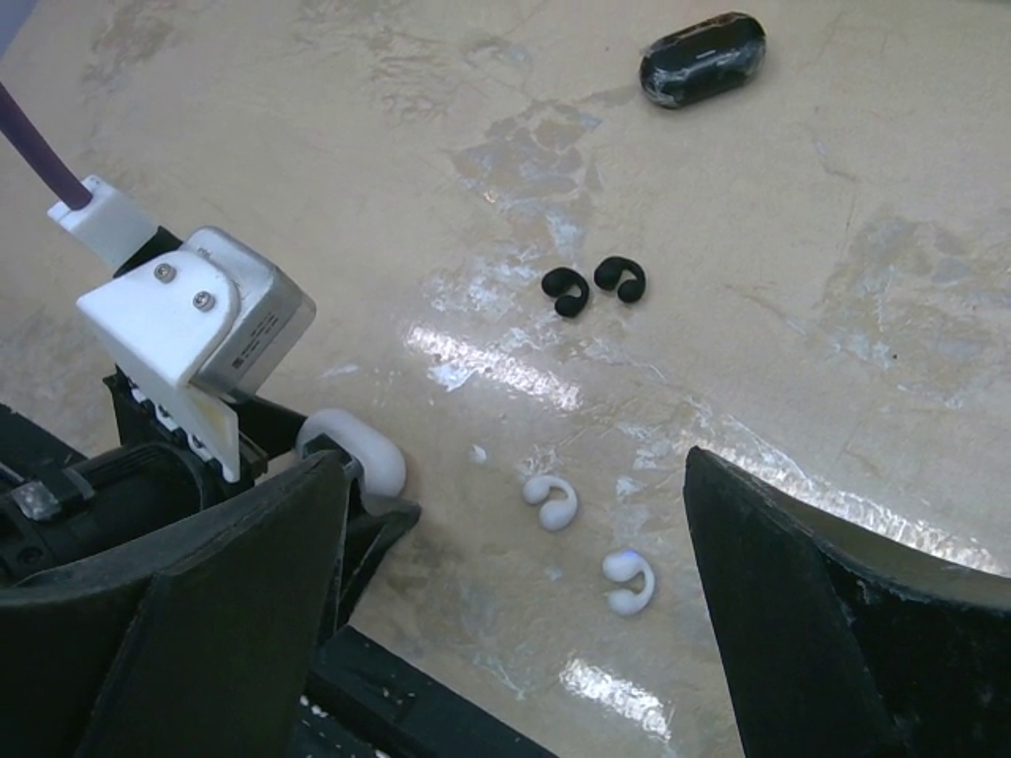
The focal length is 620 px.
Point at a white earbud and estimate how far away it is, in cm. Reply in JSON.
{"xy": [556, 512], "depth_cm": 29.1}
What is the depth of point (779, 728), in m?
0.094
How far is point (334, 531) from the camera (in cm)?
13.9
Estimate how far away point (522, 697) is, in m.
0.286
